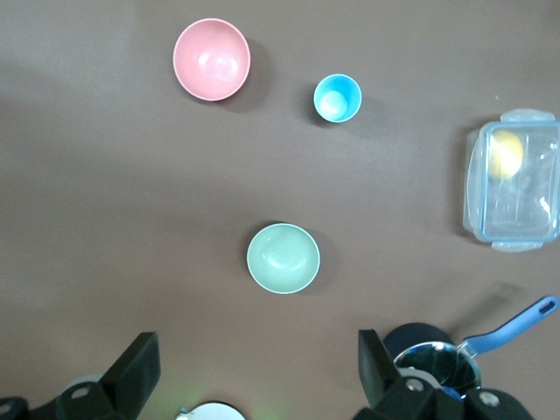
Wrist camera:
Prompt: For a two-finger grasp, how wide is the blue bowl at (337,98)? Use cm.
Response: around 8.1 cm

